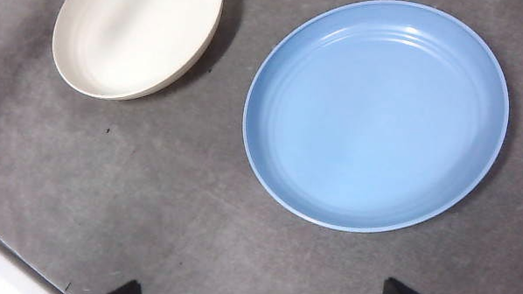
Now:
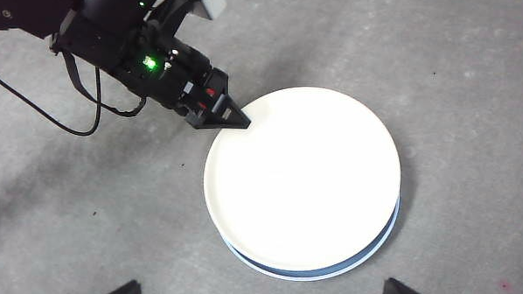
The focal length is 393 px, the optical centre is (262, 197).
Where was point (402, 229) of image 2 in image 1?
[505, 166]
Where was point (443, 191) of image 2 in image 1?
out of view
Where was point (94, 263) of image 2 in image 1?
[107, 190]
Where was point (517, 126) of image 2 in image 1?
out of view
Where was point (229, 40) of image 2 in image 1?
out of view
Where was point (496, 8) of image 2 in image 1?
out of view
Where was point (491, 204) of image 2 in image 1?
out of view
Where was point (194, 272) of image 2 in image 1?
[219, 208]
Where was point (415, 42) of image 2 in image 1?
out of view
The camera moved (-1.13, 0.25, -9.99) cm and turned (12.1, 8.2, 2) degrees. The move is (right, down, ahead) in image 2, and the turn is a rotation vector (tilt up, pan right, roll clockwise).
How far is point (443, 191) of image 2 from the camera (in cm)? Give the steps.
Same point in image 1: out of view, so can't triangulate
Depth by eye ~ 42.6 cm
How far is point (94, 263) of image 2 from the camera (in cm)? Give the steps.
Same point in image 1: (107, 190)
Lens distortion: small
Without the rotation = (107, 190) rotated by (-12.1, -8.2, -2) degrees = (35, 284)
Shift in x = 35 - 94 = -59 px
Pixels from centre = 35 - 262 = -227 px
Depth = (focal length * move right - pixels from centre * move ahead) / shift = (393 * (-1.13) - (-227) * (-9.99)) / (-59) = (-444.09 - 2267.73) / (-59) = -2711.82 / (-59) = 46.0 cm
